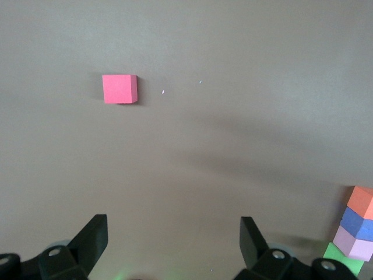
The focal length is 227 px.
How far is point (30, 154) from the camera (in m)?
0.574
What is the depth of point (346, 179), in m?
0.600
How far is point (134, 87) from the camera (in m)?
0.506
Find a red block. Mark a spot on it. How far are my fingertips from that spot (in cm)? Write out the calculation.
Where the fingertips would meet: at (174, 227), depth ≈ 16.4 cm
Red block: at (120, 88), depth ≈ 47.8 cm
Forward = object depth - fingertip depth = 47.8 - 16.4 = 31.4 cm
Right of the fingertips ≈ -13.3 cm
Down from the fingertips ≈ -17.6 cm
Distance = √(forward² + right² + down²) = √(31.4² + (-13.3)² + (-17.6)²) = 38.4 cm
